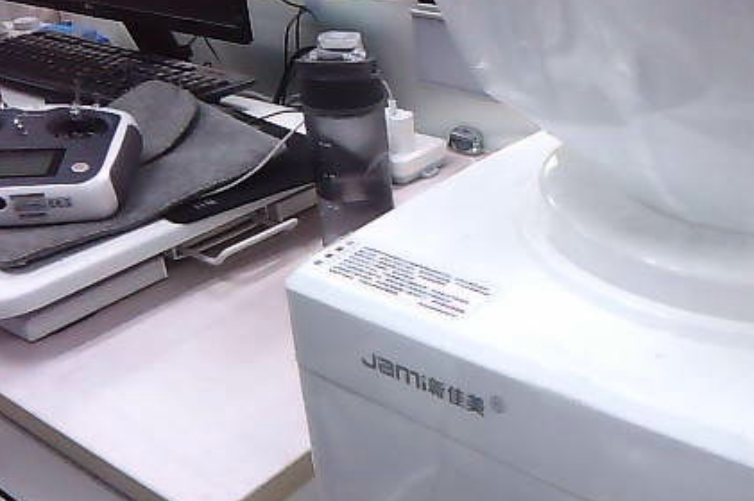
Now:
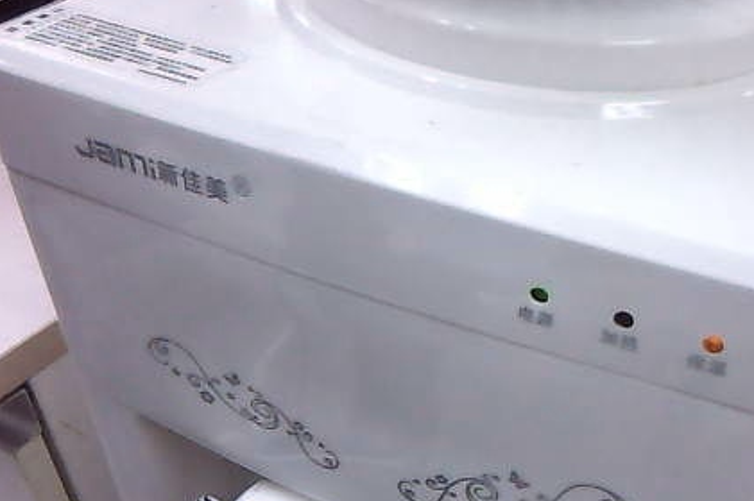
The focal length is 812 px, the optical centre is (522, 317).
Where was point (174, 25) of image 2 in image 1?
[439, 256]
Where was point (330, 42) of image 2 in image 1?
[566, 274]
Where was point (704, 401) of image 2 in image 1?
out of view
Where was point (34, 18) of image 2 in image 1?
[333, 251]
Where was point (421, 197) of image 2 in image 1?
[655, 431]
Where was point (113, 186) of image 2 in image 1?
[387, 391]
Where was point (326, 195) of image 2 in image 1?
[570, 420]
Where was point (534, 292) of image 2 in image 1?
out of view
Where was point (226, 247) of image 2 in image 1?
[476, 449]
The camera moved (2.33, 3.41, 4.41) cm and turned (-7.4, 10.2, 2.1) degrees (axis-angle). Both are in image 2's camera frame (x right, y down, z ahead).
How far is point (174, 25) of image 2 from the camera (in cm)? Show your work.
Same point in image 1: (439, 256)
Lens distortion: small
Without the rotation = (439, 256) rotated by (7.4, -10.2, -2.1) degrees = (281, 151)
Disparity in y = 151 − 25 = 126 px
Pixels from centre = 151 − 317 = -166 px
Depth = (focal length × move down − pixels from centre × move ahead) / disparity = (812 × 3.41 − (-166) × 4.41) / 126 = (2768.92 − (-732.06)) / 126 = 3500.98 / 126 = 27.8 cm
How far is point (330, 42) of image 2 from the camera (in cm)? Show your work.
Same point in image 1: (566, 274)
Lens distortion: small
Without the rotation = (566, 274) rotated by (7.4, -10.2, -2.1) degrees = (417, 168)
Disparity in y = 168 − 42 = 126 px
Pixels from centre = 168 − 317 = -149 px
Depth = (focal length × move down − pixels from centre × move ahead) / disparity = (812 × 3.41 − (-149) × 4.41) / 126 = (2768.92 − (-657.09)) / 126 = 3426.01 / 126 = 27.2 cm
